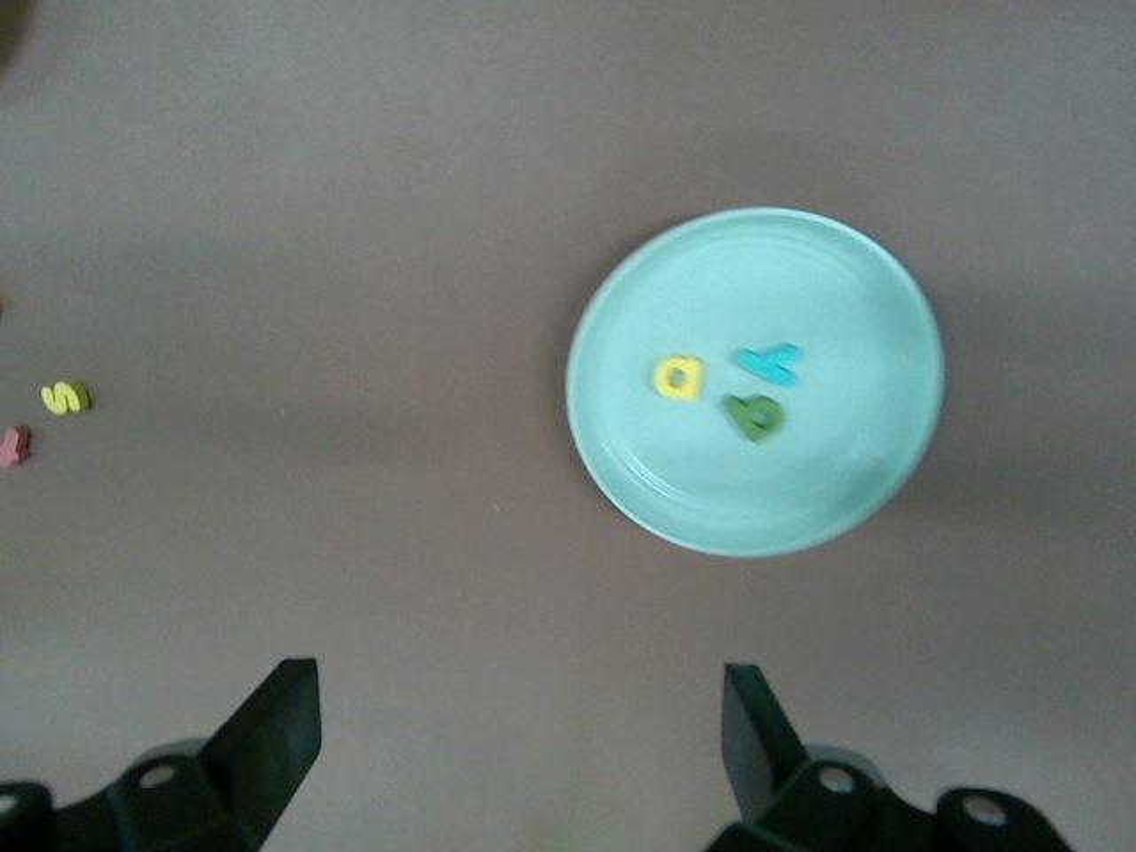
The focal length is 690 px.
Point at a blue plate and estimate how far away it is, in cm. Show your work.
Position in the image: (755, 362)
Edges: (567, 381), (941, 381)
Size in the image = 941 - 567 = 374 px
True size ≈ 19.8 cm
Distance = focal length * true size / size in the image = 690 * 19.8 / 374 = 36.5 cm
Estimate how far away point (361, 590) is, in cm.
47.8
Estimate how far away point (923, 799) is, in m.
0.487
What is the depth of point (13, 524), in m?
0.488
